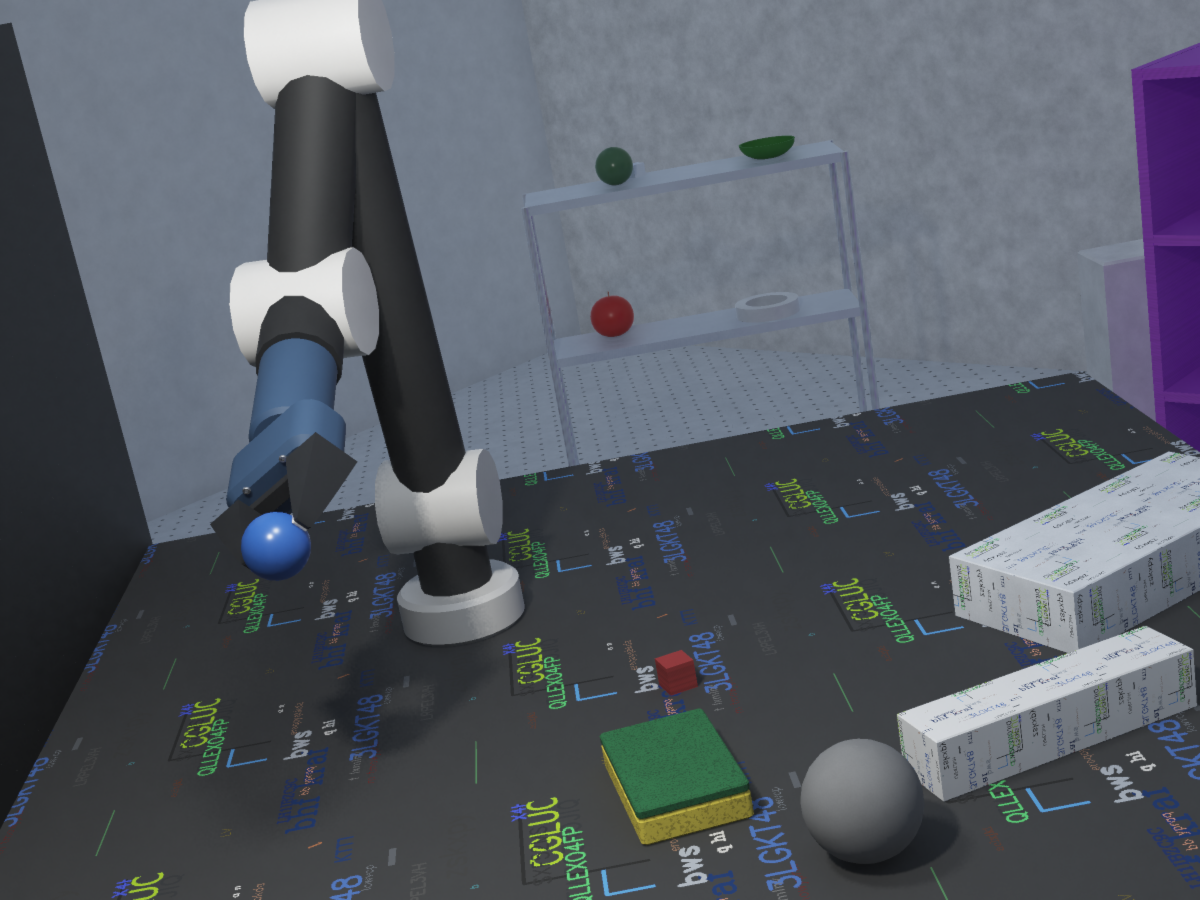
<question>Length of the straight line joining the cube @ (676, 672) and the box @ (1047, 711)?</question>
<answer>10.6 inches</answer>
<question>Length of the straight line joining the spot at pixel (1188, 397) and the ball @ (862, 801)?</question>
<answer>52.8 inches</answer>
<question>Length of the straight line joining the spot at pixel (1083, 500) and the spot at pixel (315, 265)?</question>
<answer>22.9 inches</answer>
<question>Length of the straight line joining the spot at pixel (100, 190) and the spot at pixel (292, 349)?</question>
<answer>130.0 inches</answer>
